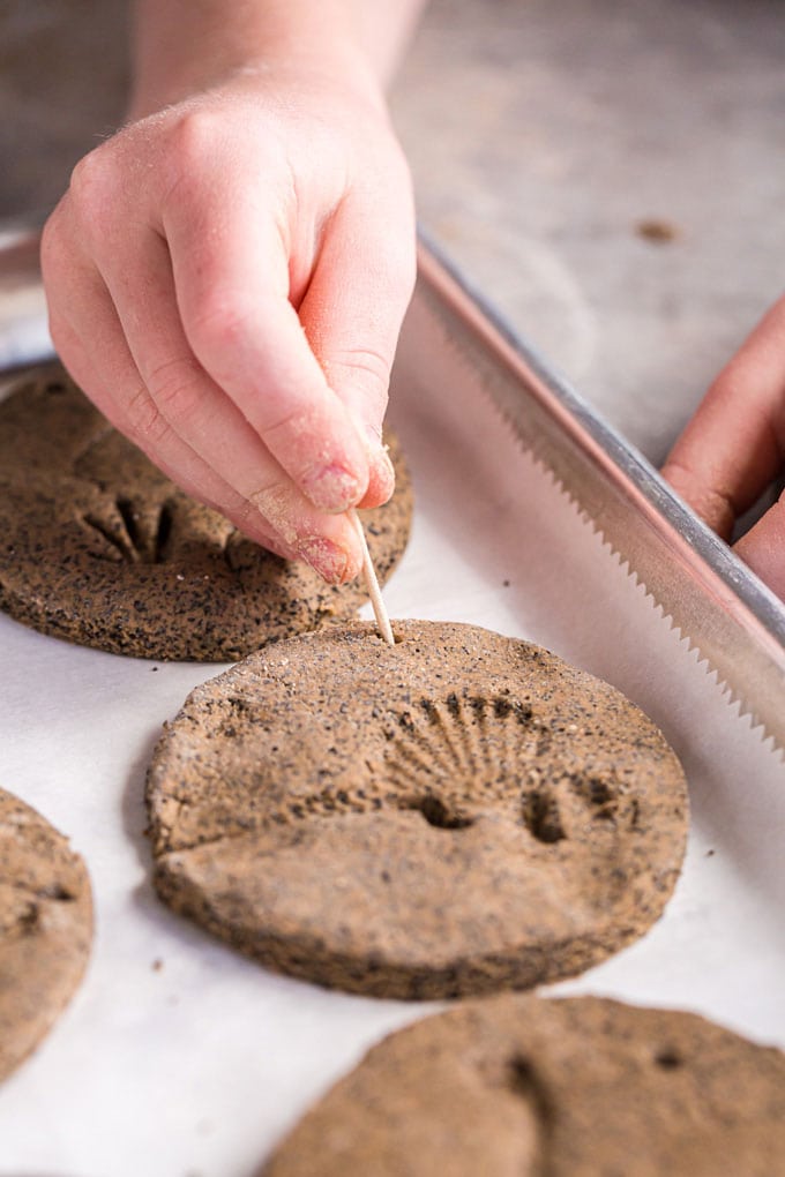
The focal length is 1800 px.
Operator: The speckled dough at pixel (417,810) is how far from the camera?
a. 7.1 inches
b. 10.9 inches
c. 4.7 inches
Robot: b. 10.9 inches
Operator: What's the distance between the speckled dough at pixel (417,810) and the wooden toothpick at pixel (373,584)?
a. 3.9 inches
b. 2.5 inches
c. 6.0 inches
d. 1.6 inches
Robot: d. 1.6 inches
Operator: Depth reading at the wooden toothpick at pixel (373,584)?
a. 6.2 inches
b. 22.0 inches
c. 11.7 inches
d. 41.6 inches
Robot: c. 11.7 inches
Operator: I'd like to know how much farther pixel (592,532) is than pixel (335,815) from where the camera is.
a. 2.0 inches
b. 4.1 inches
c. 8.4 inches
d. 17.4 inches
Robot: a. 2.0 inches
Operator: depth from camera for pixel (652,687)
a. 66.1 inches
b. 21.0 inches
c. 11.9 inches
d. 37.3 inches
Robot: c. 11.9 inches
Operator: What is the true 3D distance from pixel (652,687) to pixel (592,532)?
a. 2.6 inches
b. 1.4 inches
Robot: b. 1.4 inches
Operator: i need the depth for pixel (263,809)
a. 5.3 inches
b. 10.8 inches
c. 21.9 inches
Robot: b. 10.8 inches
